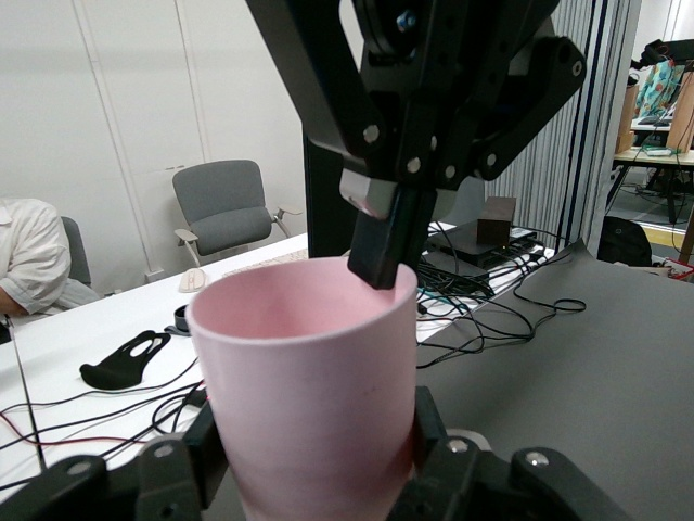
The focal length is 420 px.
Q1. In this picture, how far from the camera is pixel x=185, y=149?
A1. 2.13 m

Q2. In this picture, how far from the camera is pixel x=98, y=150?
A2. 1.88 m

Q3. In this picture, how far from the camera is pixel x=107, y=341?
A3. 0.87 m

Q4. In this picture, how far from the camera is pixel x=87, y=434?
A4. 0.63 m

